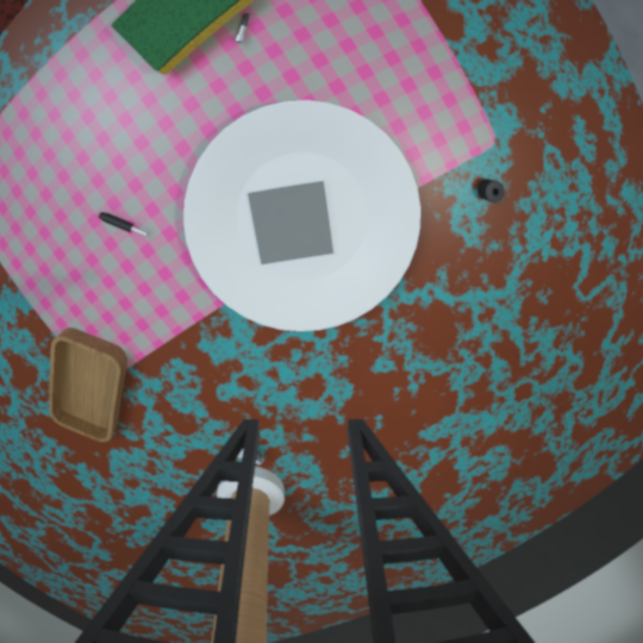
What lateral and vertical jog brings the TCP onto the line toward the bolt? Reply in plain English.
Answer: You'd go 2.0 in left and 7.7 in up.
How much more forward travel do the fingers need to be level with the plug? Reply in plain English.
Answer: Something like 9.9 in.
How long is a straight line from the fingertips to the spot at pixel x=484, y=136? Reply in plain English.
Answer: Around 13.3 in, I'd say.
